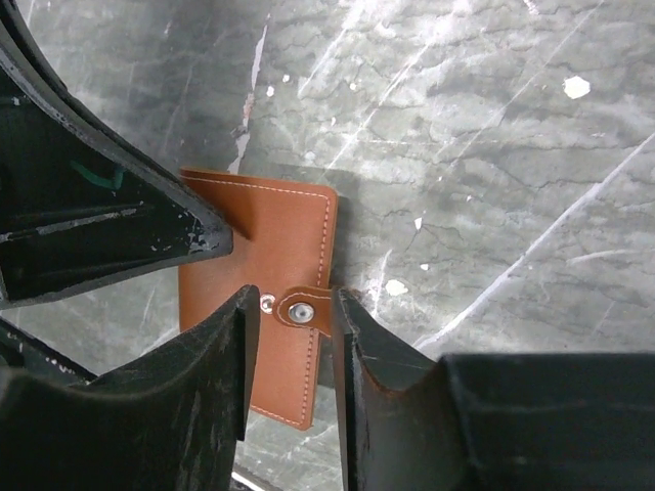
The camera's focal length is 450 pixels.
What's the distance to the point at column 301, row 385 from the camera position? Tell me briefly.
Maybe 0.190 m.
What's the distance to the point at column 259, row 187 from the camera position? Tell me briefly.
Maybe 0.180 m.
What's the distance to the point at column 624, row 326 from the camera position? Tell me briefly.
Maybe 0.157 m.
What's the distance to the point at column 562, row 443 from the camera position? Tell me briefly.
Maybe 0.030 m.
What's the distance to the point at column 67, row 368 from the camera position? Tell me briefly.
Maybe 0.283 m.
What's the distance to the point at column 218, row 446 from the camera position? Tell me briefly.
Maybe 0.085 m.
